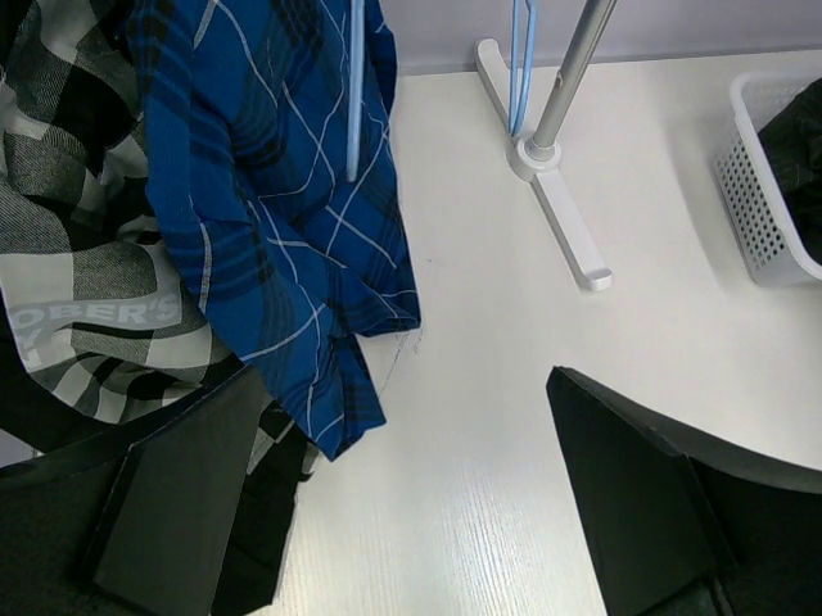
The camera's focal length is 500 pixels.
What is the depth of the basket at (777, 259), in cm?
57.3
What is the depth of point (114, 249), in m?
0.23
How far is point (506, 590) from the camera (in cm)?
45.1
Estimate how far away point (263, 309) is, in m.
0.27
